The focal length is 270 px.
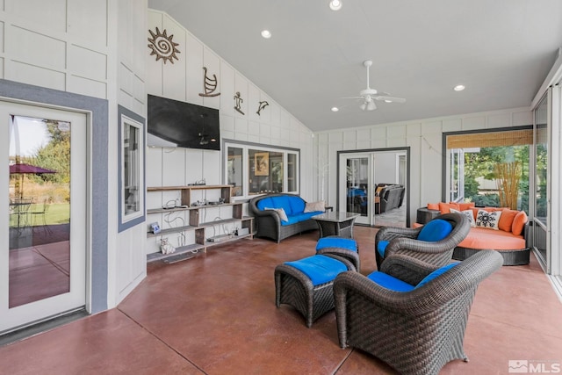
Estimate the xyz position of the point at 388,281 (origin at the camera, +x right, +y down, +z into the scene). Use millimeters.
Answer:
(985, 860, 2492)

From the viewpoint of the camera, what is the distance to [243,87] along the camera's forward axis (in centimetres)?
639

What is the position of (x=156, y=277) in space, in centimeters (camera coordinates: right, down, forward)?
(-174, 127, 382)

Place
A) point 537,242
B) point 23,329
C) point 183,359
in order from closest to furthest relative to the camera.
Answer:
point 183,359 < point 23,329 < point 537,242

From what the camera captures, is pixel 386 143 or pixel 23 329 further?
pixel 386 143

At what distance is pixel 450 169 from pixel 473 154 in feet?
1.96

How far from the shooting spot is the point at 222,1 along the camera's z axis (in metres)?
4.33

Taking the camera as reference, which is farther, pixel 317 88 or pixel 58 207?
pixel 317 88

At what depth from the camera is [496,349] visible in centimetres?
221

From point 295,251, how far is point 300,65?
3702 mm

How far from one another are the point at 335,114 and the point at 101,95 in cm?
566

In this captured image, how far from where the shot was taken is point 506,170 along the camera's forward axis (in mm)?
5828

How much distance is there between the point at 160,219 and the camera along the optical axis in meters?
4.84

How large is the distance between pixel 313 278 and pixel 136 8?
3904 millimetres

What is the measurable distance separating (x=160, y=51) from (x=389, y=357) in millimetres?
5465

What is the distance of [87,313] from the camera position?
280cm

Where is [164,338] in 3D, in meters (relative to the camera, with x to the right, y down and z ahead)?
(-1.02, 1.32, 2.38)

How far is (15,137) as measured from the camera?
246 centimetres

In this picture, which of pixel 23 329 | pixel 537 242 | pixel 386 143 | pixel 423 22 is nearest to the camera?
pixel 23 329

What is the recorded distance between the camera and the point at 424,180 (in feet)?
22.4

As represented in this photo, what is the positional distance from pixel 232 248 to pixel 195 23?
4289mm

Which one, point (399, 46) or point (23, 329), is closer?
point (23, 329)

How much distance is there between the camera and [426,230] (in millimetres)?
3662
